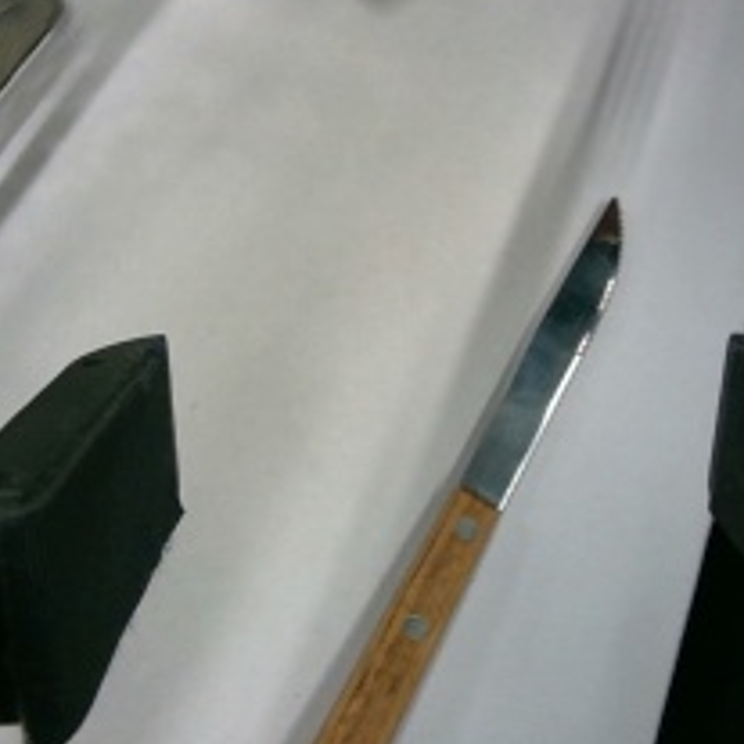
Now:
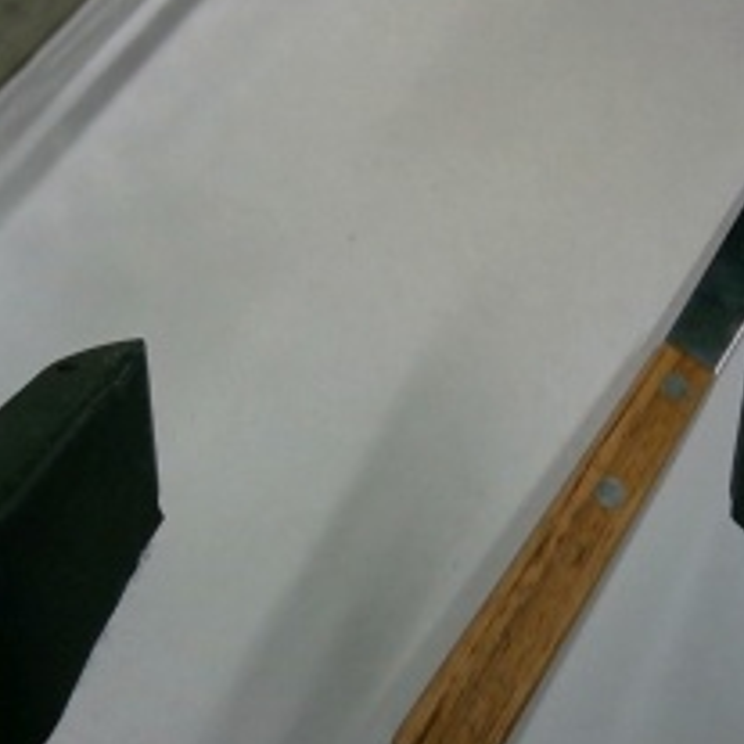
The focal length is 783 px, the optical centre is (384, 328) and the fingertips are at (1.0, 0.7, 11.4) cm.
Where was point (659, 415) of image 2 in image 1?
[454, 554]
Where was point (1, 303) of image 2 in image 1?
out of view
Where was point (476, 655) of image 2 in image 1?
out of view
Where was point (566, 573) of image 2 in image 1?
[383, 700]
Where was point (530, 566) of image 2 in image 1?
[353, 699]
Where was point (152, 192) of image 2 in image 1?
[7, 375]
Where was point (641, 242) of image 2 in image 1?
[441, 391]
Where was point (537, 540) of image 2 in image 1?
[358, 675]
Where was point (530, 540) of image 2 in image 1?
[354, 673]
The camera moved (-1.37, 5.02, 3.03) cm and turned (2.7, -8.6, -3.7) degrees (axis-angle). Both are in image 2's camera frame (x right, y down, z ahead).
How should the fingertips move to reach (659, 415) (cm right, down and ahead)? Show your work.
In image 1: (454, 554)
Lens distortion: small
Corrected for the turn = (454, 554) rotated by (-2.7, 8.6, 3.7) degrees = (560, 609)
Parallax in y = 609 - 415 = 194 px
Pixels from centre = 609 - 328 = 281 px
Depth = (focal length * move down - pixels from centre * move ahead) / parallax = (783 * 5.02 - 281 * 3.03) / 194 = (3930.66 - 851.43) / 194 = 3079.23 / 194 = 15.9 cm
Right of the camera = (x - centre x) * depth / focal length = (659 - 384) * 15.9 / 783 = 5.6 cm
Down from the camera = (y - centre y) * depth / focal length = (415 - 328) * 15.9 / 783 = 1.8 cm
Offset = (right, down, depth) - fingertips = (5.6, 1.8, 15.9) - (1.0, 0.7, 11.4) = (4.6, 1.1, 4.5) cm
Would the fingertips close on that exact spot? no
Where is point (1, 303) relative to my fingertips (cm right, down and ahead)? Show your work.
In image 1: out of view, so can't triangulate
Estimated depth: about 17.7 cm
Right of the camera = (x - centre x) * depth / focal length = (1 - 384) * 17.7 / 783 = -8.7 cm
Down from the camera = (y - centre y) * depth / focal length = (303 - 328) * 17.7 / 783 = -0.6 cm
Offset = (right, down, depth) - fingertips = (-8.7, -0.6, 17.7) - (1.0, 0.7, 11.4) = (-9.7, -1.3, 6.3) cm
Would the fingertips close on that exact spot? no
